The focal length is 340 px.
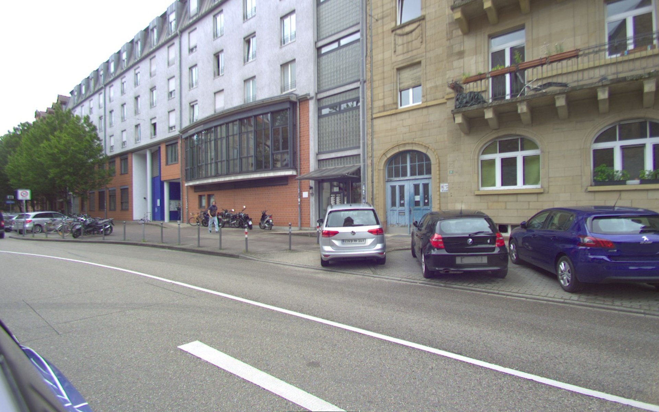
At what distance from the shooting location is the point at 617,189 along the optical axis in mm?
10025

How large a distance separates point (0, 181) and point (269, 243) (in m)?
55.4

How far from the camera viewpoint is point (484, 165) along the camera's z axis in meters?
13.0

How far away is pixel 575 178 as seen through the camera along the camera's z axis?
1071 cm

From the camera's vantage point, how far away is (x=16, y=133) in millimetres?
48002

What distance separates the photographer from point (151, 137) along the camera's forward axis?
3220 centimetres

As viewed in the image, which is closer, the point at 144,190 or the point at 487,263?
the point at 487,263

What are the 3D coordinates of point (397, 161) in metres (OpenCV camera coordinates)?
(3.68, -2.13, 17.32)

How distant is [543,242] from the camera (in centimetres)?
706

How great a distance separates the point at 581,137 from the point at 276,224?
15.0 meters

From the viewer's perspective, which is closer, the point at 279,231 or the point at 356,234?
the point at 356,234

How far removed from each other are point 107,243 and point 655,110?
22.1 m

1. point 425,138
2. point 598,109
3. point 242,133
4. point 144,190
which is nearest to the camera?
point 598,109

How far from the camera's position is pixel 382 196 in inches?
619

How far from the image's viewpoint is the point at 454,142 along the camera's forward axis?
13.2 metres

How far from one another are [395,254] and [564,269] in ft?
16.7

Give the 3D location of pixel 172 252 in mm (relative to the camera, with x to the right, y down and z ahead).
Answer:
(-5974, 1819, 13426)

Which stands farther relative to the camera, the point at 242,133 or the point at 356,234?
the point at 242,133

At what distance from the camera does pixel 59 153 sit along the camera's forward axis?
102 feet

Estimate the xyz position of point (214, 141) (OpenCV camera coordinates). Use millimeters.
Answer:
(-7394, -4108, 23002)

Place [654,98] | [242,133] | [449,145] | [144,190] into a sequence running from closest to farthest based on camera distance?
[654,98]
[449,145]
[242,133]
[144,190]

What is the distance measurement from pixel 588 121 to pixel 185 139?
2513 centimetres

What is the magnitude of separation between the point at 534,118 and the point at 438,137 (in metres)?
3.48
